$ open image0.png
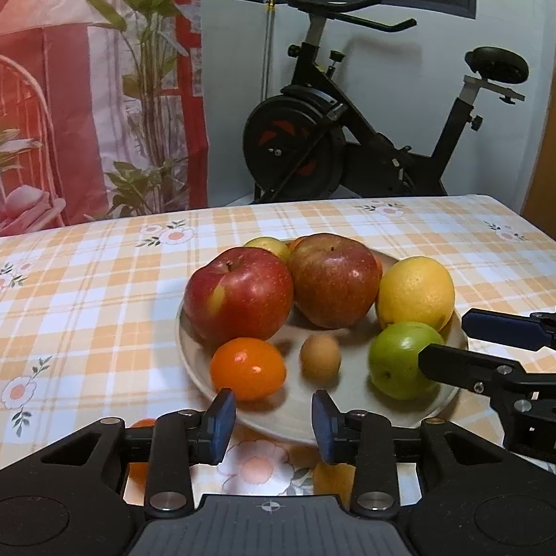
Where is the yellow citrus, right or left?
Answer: right
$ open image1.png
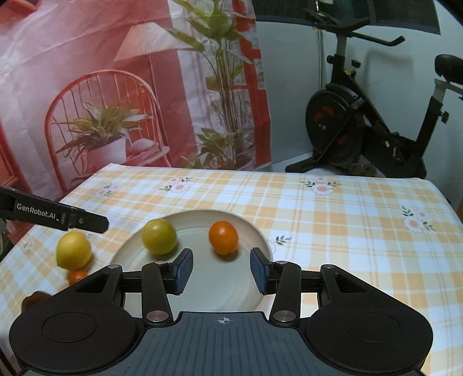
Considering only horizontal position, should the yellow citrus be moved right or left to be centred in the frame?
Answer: right
